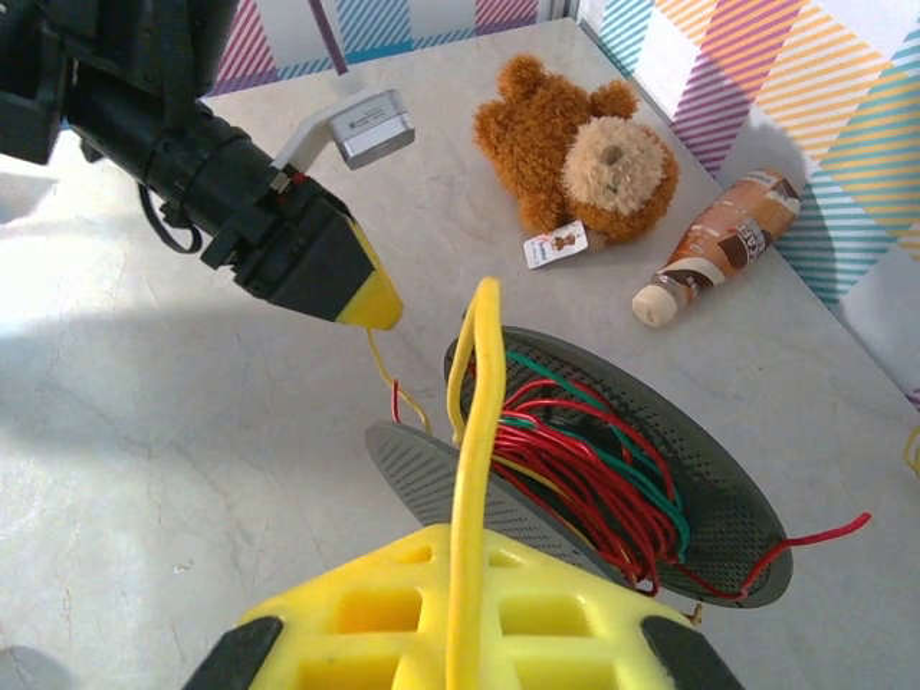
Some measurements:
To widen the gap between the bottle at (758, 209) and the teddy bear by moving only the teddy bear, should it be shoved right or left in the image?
left
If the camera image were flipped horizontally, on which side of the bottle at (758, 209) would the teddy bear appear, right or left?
right
